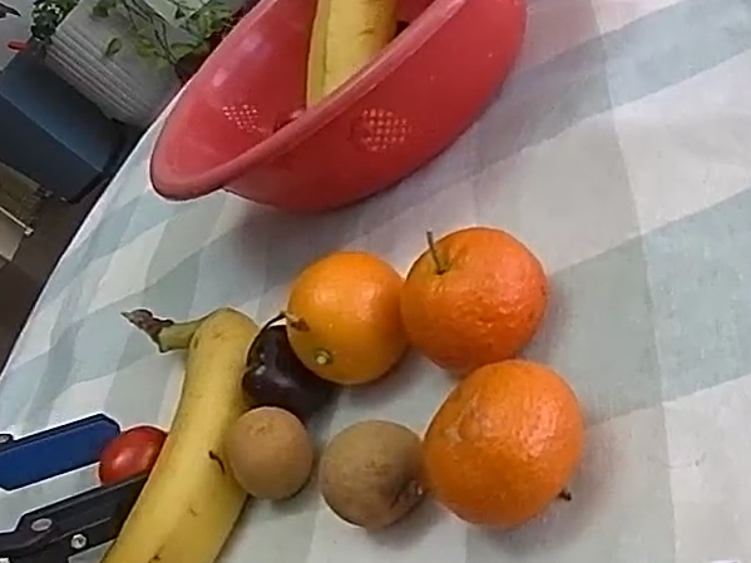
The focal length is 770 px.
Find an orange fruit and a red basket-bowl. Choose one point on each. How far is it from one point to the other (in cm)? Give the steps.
Orange fruit: pixel (503, 445), depth: about 15.8 cm
Red basket-bowl: pixel (245, 117), depth: about 35.8 cm
Difference in the image plane: about 16.8 cm
Depth difference = 35.8 - 15.8 = 20.0 cm
Total distance = sqrt(difference in the image plane^2 + depth difference^2) = sqrt(16.8^2 + 20.0^2) = 26.1 cm
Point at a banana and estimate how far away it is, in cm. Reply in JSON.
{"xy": [182, 519], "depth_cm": 23.1}
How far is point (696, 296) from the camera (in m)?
0.178
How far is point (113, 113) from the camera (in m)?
2.344
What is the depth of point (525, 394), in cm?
16.0
